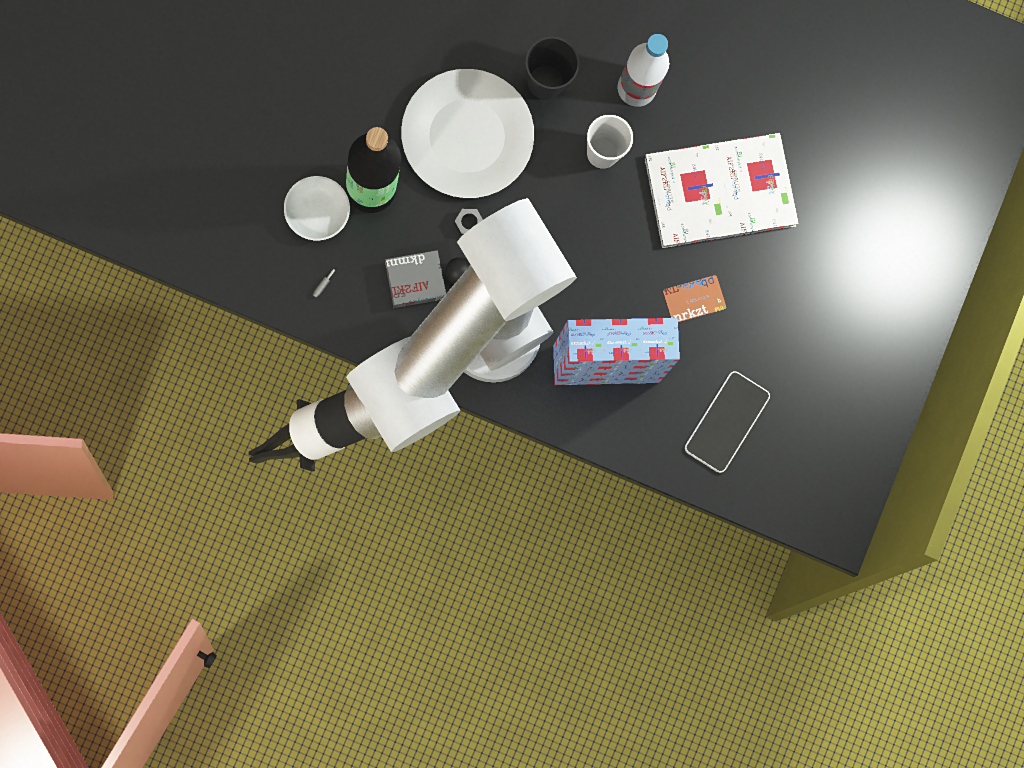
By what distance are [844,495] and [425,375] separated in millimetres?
813

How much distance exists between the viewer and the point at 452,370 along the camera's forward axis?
3351mm

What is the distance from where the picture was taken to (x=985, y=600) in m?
4.61

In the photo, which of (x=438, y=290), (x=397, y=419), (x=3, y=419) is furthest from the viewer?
(x=3, y=419)

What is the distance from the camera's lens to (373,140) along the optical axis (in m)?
3.58

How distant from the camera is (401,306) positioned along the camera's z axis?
12.613 ft

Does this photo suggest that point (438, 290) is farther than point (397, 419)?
Yes

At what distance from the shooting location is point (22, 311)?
454.4 centimetres

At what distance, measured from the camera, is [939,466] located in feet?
11.71

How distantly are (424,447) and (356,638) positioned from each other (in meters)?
0.36

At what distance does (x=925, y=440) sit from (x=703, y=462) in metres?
0.33

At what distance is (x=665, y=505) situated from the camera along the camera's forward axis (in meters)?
4.58

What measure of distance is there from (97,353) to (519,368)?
3.424 feet

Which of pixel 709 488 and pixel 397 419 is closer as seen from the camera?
pixel 397 419

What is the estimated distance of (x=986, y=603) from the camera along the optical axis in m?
4.61

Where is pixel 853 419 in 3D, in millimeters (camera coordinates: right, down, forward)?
(516, 54, 3879)

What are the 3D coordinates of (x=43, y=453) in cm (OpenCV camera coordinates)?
(-71.7, 10.6, 393.0)

